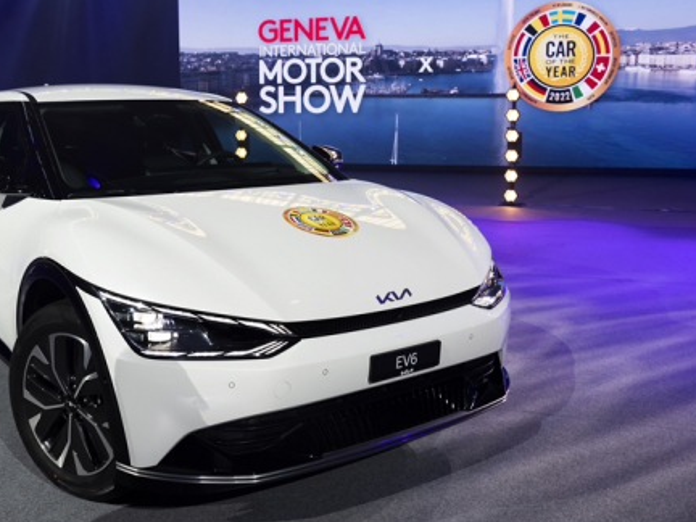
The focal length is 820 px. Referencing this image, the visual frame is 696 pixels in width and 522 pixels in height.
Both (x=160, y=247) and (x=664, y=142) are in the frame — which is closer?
(x=160, y=247)

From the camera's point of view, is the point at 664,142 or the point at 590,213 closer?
the point at 590,213

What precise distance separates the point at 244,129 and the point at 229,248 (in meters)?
1.38

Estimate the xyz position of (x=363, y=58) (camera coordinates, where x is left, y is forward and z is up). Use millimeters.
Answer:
(-242, 12966, 3217)

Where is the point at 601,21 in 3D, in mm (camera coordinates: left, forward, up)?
(-3694, 12060, 3495)

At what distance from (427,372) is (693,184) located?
10.0 m

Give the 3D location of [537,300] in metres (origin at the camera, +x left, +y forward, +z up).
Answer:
(-1.12, 4.97, -0.23)

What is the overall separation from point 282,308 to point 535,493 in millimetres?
1046

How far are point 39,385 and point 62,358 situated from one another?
0.58 feet

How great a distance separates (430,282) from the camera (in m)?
2.45

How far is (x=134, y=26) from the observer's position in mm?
14093

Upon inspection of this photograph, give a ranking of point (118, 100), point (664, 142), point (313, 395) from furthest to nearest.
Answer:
point (664, 142) → point (118, 100) → point (313, 395)

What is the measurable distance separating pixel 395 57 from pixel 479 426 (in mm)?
10480

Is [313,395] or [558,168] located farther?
[558,168]

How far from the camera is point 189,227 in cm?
247

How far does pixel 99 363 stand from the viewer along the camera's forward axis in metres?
2.20

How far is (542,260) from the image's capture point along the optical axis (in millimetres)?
6154

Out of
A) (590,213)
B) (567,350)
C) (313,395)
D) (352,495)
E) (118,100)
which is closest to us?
(313,395)

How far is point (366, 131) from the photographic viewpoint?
1318 cm

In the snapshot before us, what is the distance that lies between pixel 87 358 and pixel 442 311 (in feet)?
3.37

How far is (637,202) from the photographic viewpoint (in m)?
9.41

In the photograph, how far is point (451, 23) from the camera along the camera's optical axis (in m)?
12.6

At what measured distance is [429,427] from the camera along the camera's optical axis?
237cm
